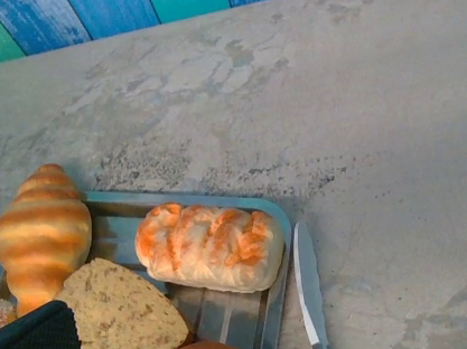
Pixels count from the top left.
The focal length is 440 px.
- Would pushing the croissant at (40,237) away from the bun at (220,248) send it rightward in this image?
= no
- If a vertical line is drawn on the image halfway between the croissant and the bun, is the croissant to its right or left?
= left
